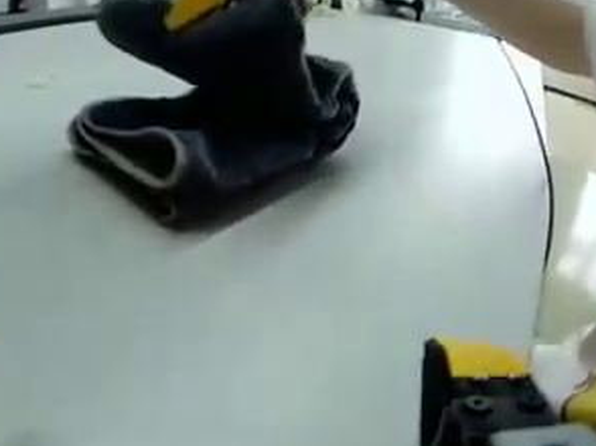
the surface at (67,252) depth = 20.7 centimetres
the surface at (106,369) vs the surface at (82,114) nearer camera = The surface at (106,369)
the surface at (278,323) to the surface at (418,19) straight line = 251.7 centimetres
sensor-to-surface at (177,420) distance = 13.9 centimetres
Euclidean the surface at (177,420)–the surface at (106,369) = 3.7 centimetres
